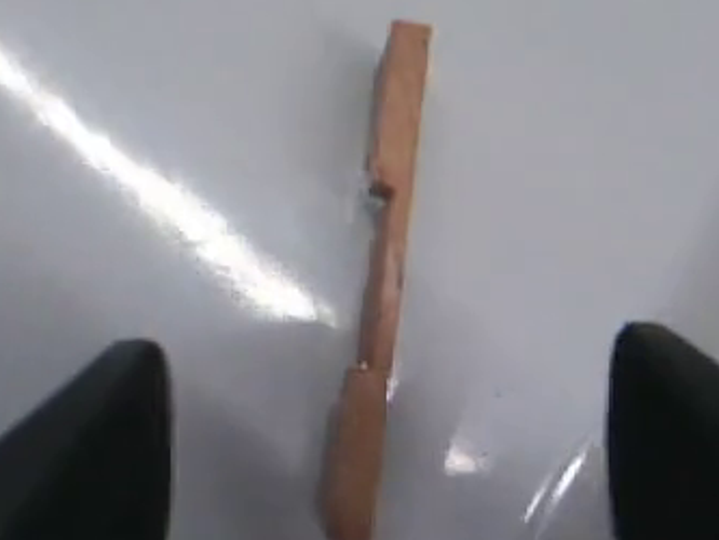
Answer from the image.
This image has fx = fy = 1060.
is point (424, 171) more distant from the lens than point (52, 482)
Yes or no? Yes
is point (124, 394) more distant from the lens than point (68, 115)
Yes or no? No
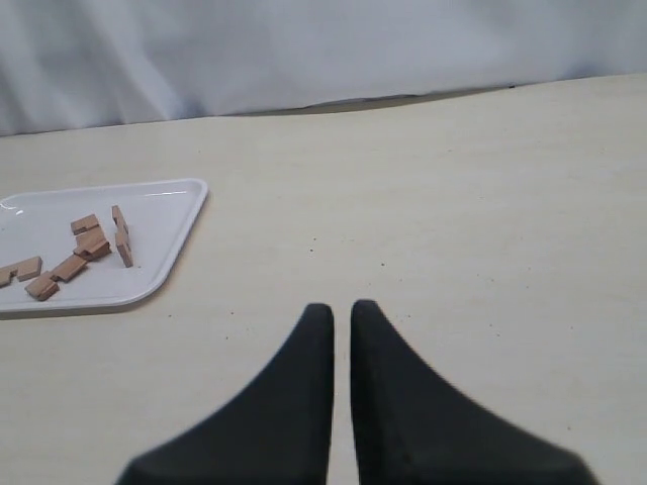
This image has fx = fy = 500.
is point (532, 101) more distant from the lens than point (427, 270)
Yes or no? Yes
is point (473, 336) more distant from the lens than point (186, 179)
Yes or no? No
